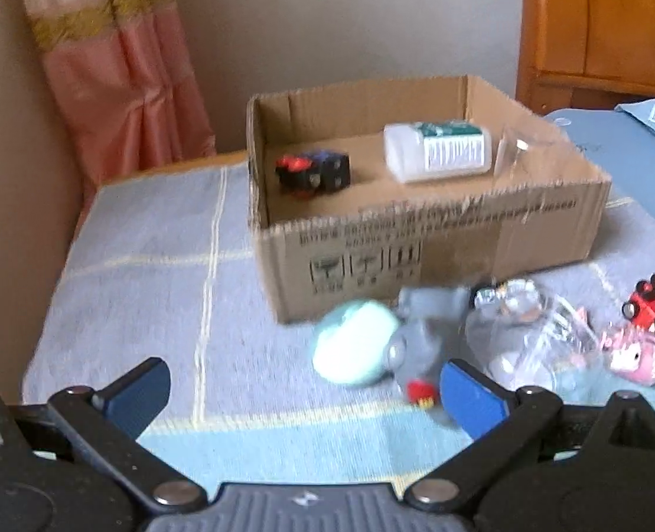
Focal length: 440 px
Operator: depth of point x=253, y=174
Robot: 29.2cm.
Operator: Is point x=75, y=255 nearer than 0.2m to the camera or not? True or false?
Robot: False.
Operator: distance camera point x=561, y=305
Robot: 28.3cm.
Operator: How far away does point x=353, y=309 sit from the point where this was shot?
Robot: 26.7cm.
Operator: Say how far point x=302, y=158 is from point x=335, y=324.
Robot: 16.7cm.
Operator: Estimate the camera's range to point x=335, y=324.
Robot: 26.1cm.
